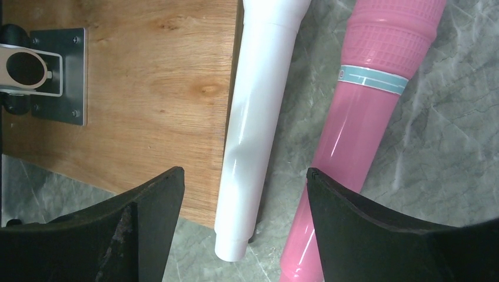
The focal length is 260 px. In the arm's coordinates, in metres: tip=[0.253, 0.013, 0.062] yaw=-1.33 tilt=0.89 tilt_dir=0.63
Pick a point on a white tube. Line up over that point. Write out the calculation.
White tube: at (259, 117)
Where the gripper would land: (266, 163)
Offset right in the picture ≈ -0.001 m
Offset up in the picture ≈ 0.032 m
Picture right, in the arm's axes = (cos(yaw), sin(yaw)) = (cos(-1.33), sin(-1.33)) = (0.238, -0.971)
Picture up, in the arm's axes = (-sin(yaw), cos(yaw)) = (0.971, 0.238)
Move = offset right × picture right + offset up × picture up = -0.001 × (0.238, -0.971) + 0.032 × (0.971, 0.238) = (0.031, 0.009) m
Goal = tip + move = (0.253, 0.013) + (0.031, 0.009) = (0.284, 0.022) m
Distance to move = √(0.031² + 0.009²) = 0.032 m
Lined up to begin with (within 0.02 m)? 0.032 ≥ 0.02, so no
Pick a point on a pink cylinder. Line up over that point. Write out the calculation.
Pink cylinder: at (359, 135)
Where the gripper would land: (266, 163)
Offset right in the picture ≈ 0.061 m
Offset up in the picture ≈ 0.022 m
Picture right, in the arm's axes = (cos(yaw), sin(yaw)) = (cos(-1.33), sin(-1.33)) = (0.238, -0.971)
Picture up, in the arm's axes = (-sin(yaw), cos(yaw)) = (0.971, 0.238)
Move = offset right × picture right + offset up × picture up = 0.061 × (0.238, -0.971) + 0.022 × (0.971, 0.238) = (0.036, -0.054) m
Goal = tip + move = (0.253, 0.013) + (0.036, -0.054) = (0.289, -0.041) m
Distance to move = √(0.036² + (-0.054)²) = 0.065 m
Lined up to begin with (within 0.02 m)? 0.065 ≥ 0.02, so no
